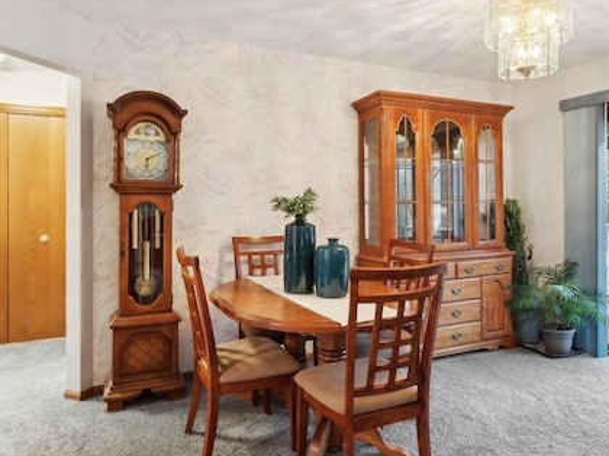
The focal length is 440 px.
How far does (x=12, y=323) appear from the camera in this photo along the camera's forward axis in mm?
4134

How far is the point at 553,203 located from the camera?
3.91 meters

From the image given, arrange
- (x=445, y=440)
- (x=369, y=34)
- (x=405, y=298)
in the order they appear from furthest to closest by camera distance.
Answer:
(x=369, y=34) → (x=445, y=440) → (x=405, y=298)

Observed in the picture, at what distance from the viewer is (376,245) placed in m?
3.57

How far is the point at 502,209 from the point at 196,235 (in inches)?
103

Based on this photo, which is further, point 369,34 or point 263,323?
point 369,34

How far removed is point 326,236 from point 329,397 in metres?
1.99

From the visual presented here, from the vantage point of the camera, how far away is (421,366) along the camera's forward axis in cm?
177

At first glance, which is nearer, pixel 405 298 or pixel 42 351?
pixel 405 298

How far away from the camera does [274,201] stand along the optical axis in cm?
261

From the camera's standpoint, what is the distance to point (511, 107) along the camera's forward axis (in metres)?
3.70

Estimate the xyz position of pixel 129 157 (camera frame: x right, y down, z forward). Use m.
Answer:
(-1.07, -0.44, 2.82)

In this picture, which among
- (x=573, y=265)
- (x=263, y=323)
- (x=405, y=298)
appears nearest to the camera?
(x=405, y=298)

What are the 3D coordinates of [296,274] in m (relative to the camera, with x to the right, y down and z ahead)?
(-0.04, 0.25, 2.38)

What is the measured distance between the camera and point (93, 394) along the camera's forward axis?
9.78 ft

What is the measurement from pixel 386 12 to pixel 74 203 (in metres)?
2.31

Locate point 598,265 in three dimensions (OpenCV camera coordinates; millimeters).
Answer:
(2432, 312, 3479)

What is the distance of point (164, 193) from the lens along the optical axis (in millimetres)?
2881

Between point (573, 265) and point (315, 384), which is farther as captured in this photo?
point (573, 265)

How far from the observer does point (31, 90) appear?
13.7ft

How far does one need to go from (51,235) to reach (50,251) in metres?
0.15

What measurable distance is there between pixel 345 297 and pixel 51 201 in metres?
3.26

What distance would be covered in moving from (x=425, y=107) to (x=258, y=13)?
4.96 ft
